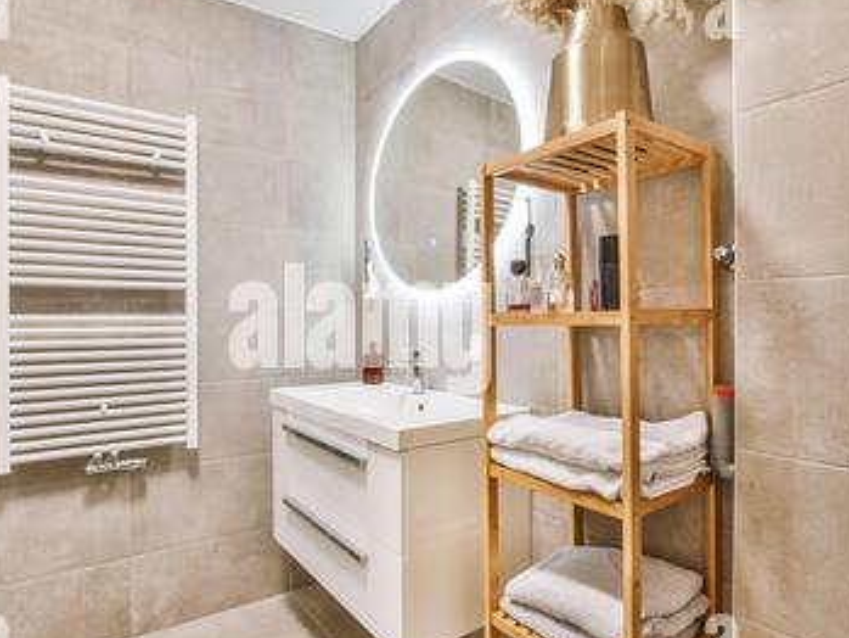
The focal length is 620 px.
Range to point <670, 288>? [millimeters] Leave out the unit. 1202
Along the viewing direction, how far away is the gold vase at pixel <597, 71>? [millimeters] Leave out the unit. 1098
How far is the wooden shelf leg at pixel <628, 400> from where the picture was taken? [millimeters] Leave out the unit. 987
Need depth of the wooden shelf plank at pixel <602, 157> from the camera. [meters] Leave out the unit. 1.208
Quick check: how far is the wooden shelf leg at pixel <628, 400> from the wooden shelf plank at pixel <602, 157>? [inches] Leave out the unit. 20.2
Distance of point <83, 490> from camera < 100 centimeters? no
